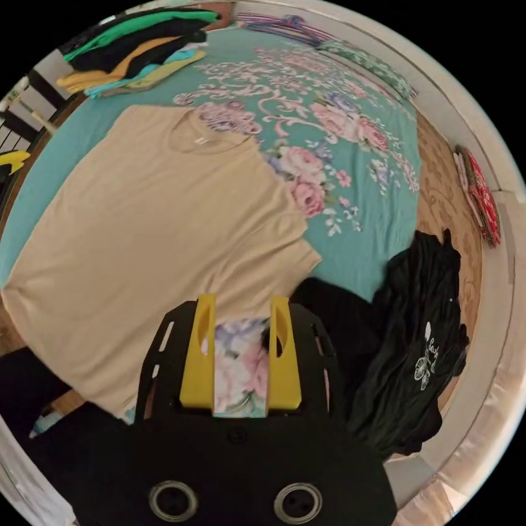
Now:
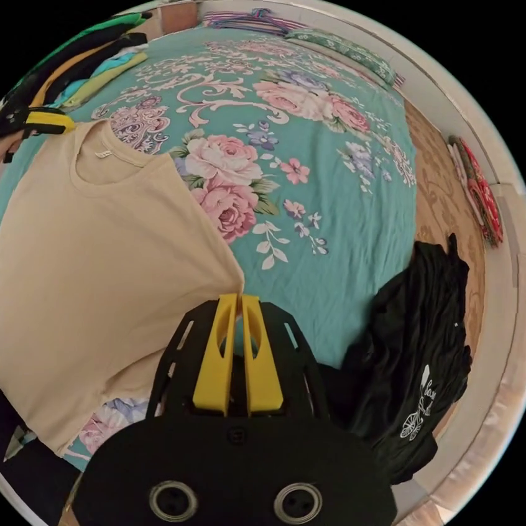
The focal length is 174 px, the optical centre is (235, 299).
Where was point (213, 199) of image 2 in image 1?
[300, 189]
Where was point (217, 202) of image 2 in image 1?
[303, 192]
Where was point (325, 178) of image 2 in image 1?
[360, 185]
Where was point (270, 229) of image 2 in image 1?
[332, 212]
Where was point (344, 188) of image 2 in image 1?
[370, 192]
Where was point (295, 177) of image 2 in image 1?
[343, 182]
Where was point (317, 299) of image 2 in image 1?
[357, 257]
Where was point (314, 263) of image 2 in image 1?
[354, 236]
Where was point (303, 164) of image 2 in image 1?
[347, 174]
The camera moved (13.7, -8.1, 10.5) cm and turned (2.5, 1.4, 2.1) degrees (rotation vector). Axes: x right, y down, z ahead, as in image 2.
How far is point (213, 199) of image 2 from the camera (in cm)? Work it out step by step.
Match in image 1: (300, 189)
Lens distortion: too large to triangulate
Estimated depth ≈ 19.0 cm
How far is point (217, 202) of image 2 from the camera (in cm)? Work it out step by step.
Match in image 1: (303, 192)
Lens distortion: too large to triangulate
Estimated depth ≈ 19.0 cm
